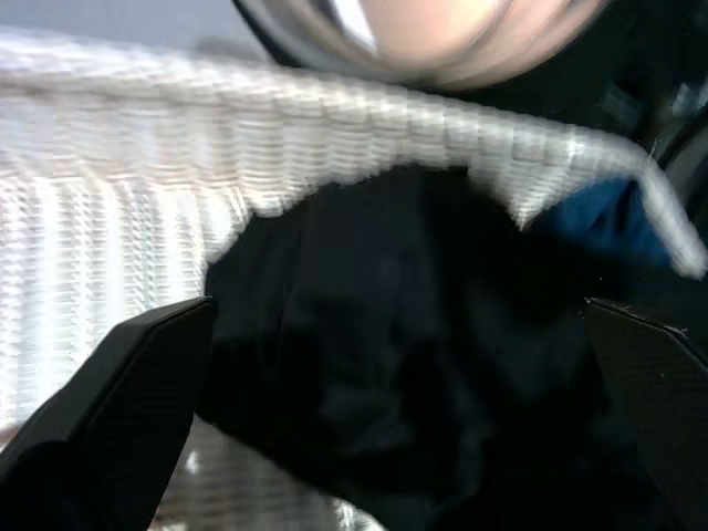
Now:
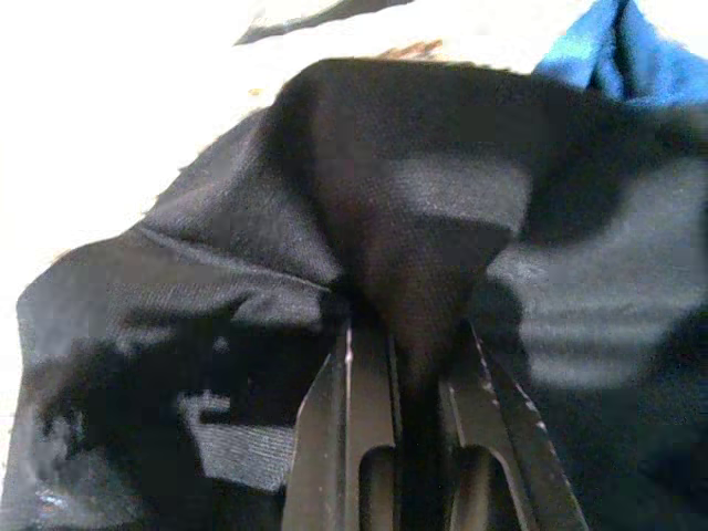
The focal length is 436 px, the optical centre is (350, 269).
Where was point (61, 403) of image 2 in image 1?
[323, 272]
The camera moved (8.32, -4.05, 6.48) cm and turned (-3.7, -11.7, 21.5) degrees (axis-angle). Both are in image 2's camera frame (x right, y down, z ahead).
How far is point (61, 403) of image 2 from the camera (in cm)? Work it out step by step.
In image 1: (323, 272)
Lens distortion: small
With the camera's turn undone = (323, 272) rotated by (3.7, 11.7, -21.5) degrees = (408, 237)
Shift in x = 408 - 61 = 347 px
Pixels from centre = 408 - 350 = 58 px
Depth = (focal length * move right - pixels from centre * move ahead) / shift = (436 * 8.32 - 58 * 6.48) / 347 = (3627.52 - 375.84) / 347 = 3251.68 / 347 = 9.4 cm
